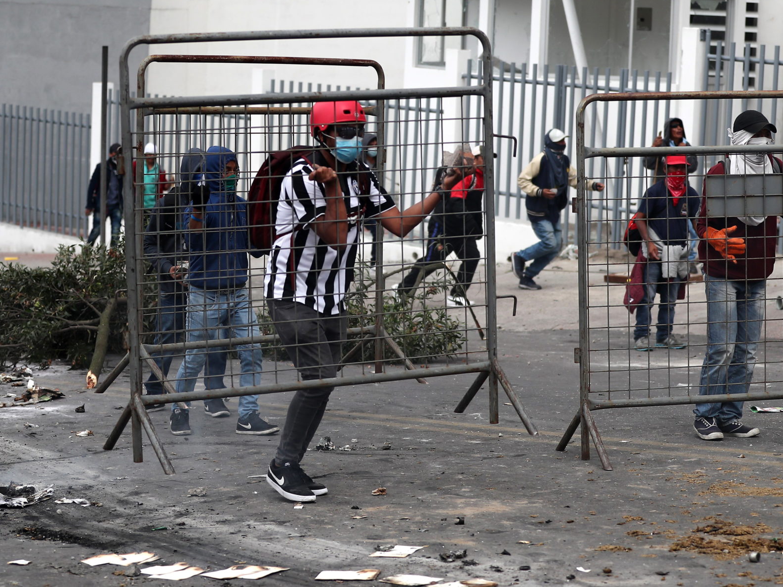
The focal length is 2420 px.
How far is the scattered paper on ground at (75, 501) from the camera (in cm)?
1157.0
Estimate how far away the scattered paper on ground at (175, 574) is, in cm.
955.5
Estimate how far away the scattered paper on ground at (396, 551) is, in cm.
996.1
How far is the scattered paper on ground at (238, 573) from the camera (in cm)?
952.3
